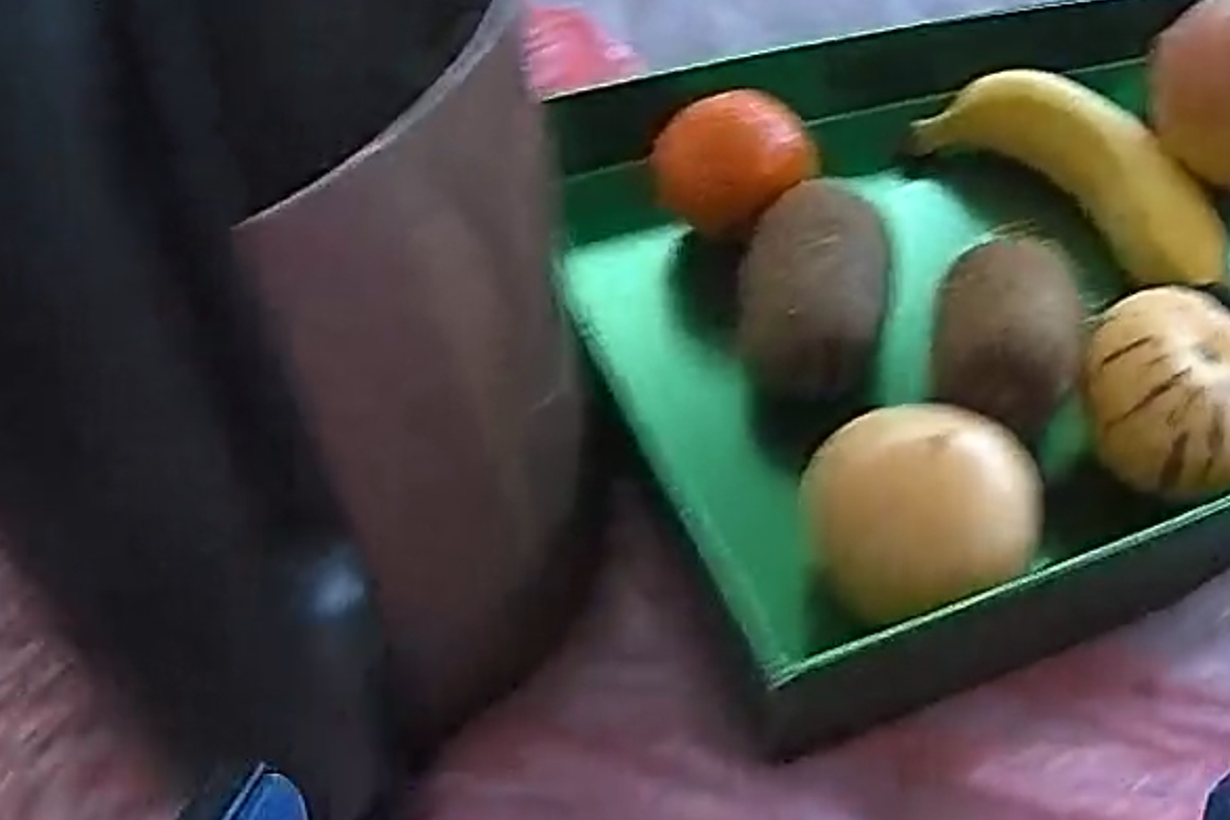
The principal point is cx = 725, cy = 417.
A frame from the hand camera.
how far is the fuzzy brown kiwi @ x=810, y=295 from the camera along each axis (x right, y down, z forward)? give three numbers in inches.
(0.7, -1.4, 12.9)
